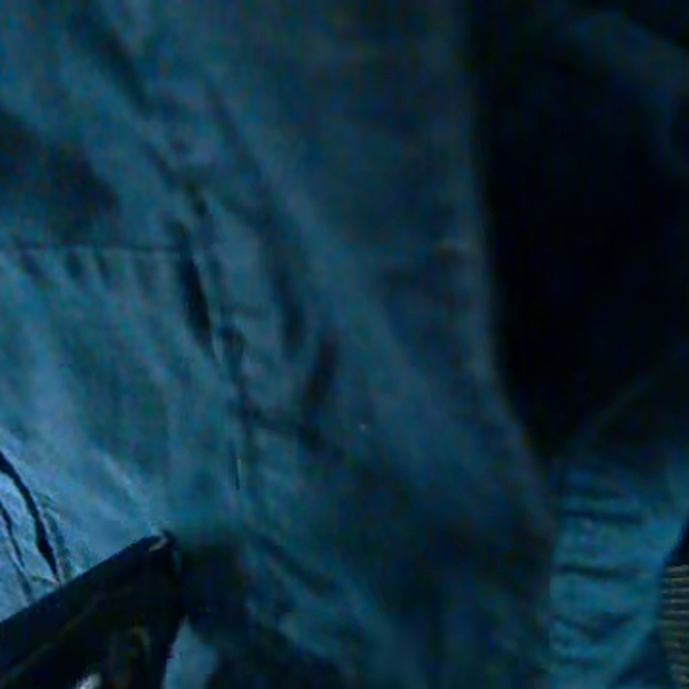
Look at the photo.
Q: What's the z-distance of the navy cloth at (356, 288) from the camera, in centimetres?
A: From where the picture was taken, the navy cloth at (356, 288) is about 9.7cm away.
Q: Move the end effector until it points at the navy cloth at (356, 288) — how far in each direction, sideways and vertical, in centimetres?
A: In the wrist camera view, aligning the jaws with the navy cloth at (356, 288) takes a move of 1.0cm to the left and 3.9cm up.
